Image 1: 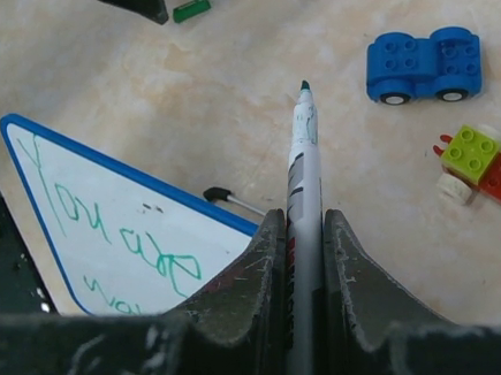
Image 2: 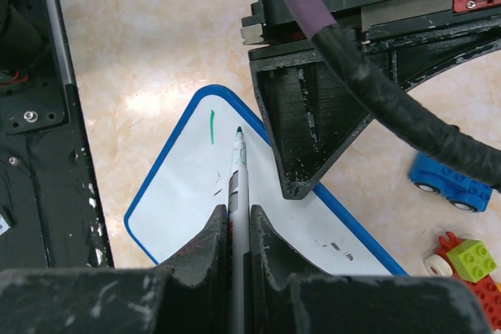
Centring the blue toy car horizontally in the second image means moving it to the left.
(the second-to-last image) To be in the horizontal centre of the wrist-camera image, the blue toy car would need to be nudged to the left.
